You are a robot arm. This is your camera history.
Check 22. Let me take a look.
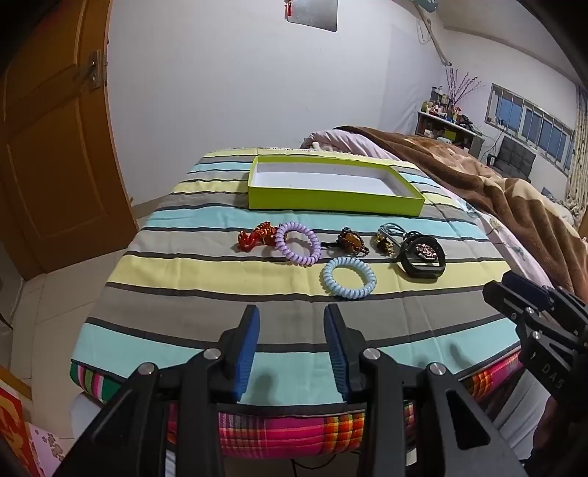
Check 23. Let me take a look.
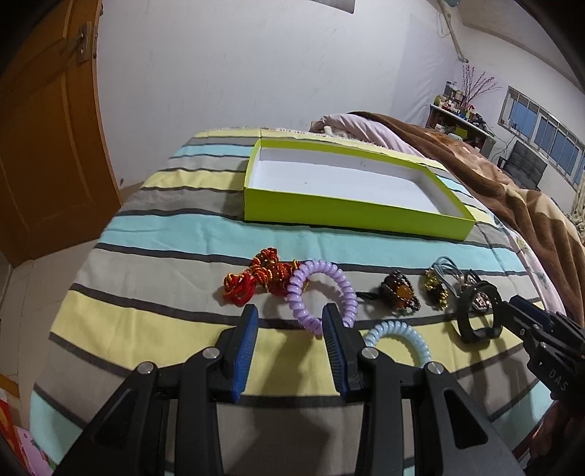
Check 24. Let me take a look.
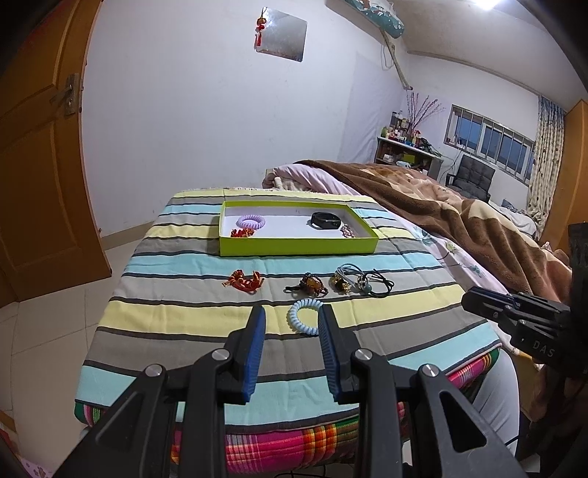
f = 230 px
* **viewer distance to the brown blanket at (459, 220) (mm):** 683
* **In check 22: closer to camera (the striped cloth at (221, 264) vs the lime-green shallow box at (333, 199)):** striped cloth
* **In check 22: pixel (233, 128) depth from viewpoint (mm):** 1208
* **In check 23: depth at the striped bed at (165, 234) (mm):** 185
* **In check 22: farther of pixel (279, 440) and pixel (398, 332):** pixel (398, 332)
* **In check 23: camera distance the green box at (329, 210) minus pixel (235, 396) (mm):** 134
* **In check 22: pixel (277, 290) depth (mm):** 210
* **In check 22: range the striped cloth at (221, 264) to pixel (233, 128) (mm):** 1277
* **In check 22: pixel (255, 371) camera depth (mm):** 148
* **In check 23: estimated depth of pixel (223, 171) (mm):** 277
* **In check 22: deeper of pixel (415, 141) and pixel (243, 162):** pixel (415, 141)
